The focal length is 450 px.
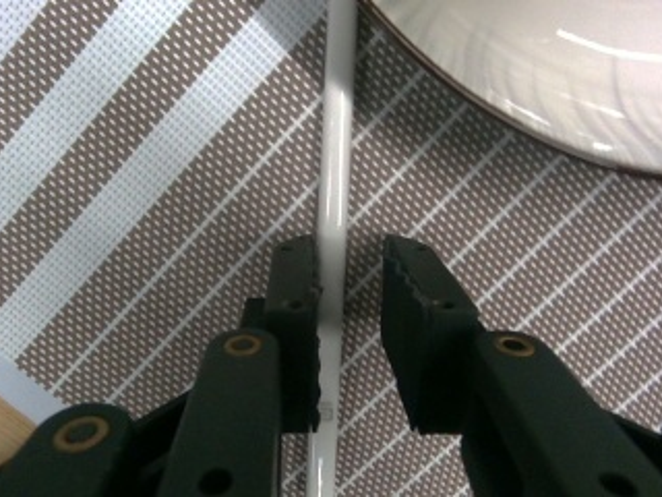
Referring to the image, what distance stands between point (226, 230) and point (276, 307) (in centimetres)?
4.3

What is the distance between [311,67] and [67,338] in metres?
0.090

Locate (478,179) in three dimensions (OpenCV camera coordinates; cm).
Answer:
(3.5, -1.7, 10.9)

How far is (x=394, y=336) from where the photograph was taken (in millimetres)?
86

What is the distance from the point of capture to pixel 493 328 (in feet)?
0.385

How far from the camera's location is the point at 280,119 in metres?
0.103

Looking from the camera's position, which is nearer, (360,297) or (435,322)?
(435,322)

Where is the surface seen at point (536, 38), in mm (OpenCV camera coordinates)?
(42, -43, 94)

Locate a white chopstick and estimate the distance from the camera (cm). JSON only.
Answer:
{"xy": [334, 177], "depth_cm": 10.4}

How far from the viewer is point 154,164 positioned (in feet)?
0.338

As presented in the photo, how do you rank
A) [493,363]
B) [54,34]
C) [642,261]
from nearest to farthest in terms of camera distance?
[493,363]
[54,34]
[642,261]

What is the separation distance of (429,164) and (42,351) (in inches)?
4.23

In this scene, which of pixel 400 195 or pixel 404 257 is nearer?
pixel 404 257

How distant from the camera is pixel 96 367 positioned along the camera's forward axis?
11.3cm

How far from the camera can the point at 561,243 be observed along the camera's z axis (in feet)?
0.375

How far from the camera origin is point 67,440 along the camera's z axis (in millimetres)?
54

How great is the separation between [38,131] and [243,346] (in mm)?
75

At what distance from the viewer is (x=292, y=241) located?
0.326 ft
